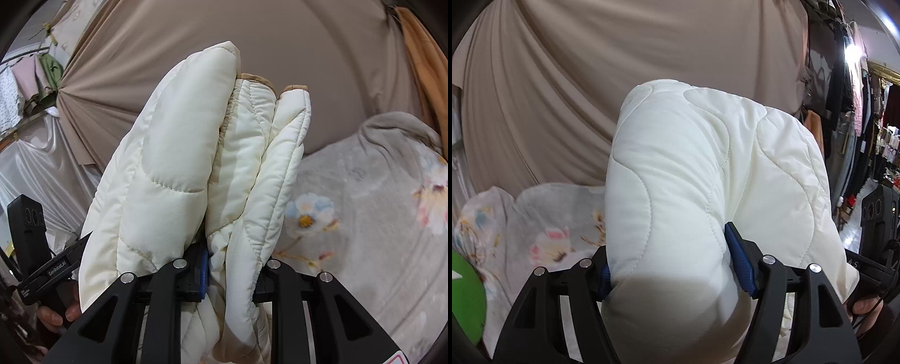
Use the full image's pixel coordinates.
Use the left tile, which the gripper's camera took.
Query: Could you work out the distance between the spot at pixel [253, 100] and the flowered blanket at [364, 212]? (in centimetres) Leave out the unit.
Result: 43.8
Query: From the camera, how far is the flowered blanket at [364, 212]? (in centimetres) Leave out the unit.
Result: 33.9
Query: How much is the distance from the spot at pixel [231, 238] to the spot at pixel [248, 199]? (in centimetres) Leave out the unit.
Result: 2.1
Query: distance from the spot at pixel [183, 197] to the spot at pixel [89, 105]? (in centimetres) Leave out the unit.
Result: 97.5
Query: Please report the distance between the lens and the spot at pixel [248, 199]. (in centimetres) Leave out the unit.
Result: 8.3
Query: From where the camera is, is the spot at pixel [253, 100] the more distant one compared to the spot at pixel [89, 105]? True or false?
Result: False.
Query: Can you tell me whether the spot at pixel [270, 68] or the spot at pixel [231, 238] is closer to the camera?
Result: spot at pixel [231, 238]
